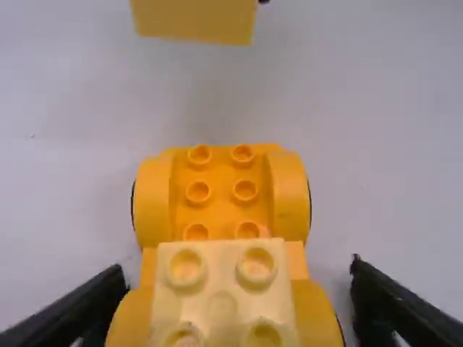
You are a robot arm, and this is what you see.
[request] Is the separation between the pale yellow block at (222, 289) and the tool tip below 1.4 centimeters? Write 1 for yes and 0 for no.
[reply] 0
